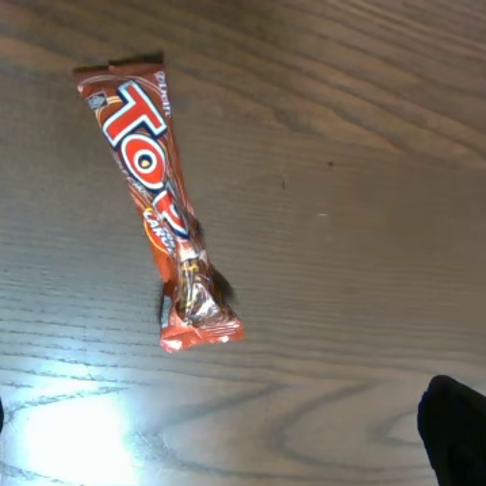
* **the orange chocolate bar from gripper fingertips:** 16.0 centimetres
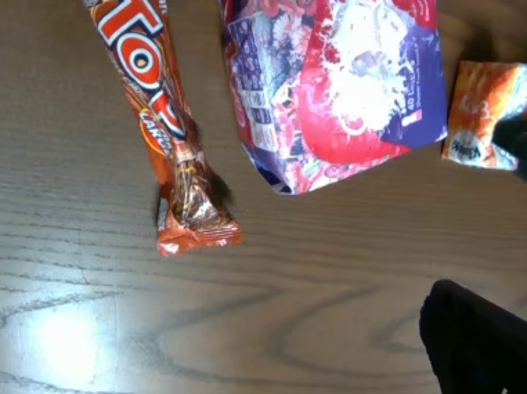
* **the orange packet at (x=491, y=111) from gripper fingertips:** 29.9 centimetres
